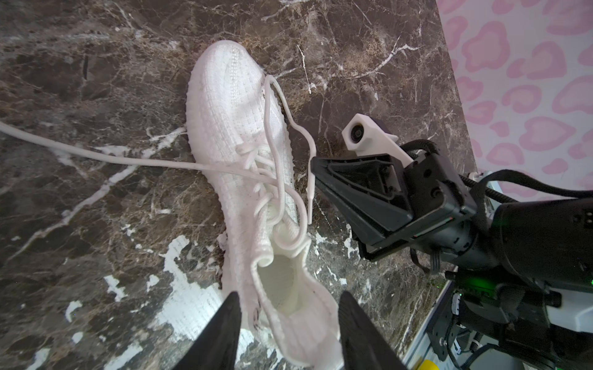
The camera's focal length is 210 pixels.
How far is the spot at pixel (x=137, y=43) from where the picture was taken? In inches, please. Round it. 7 in
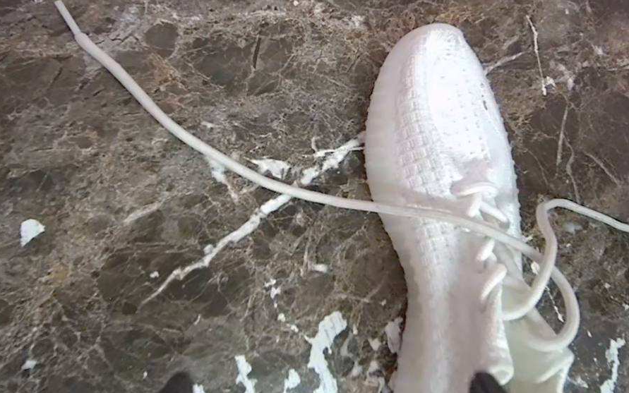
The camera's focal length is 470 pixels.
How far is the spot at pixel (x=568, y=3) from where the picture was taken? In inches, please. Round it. 13 in
